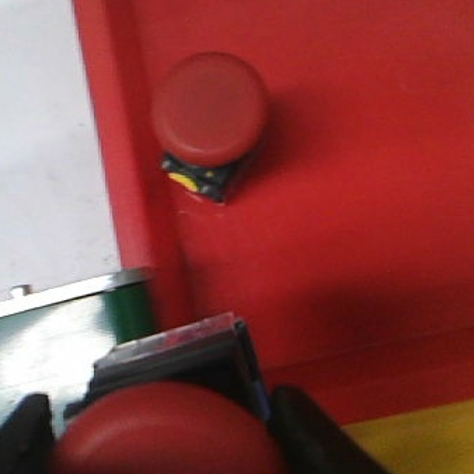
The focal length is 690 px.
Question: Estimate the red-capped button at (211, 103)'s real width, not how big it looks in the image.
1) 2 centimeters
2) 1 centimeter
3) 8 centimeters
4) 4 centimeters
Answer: 4) 4 centimeters

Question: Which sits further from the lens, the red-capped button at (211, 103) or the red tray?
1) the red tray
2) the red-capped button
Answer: 1) the red tray

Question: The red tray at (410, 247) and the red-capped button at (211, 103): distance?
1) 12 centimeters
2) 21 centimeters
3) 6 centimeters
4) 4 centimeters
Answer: 1) 12 centimeters

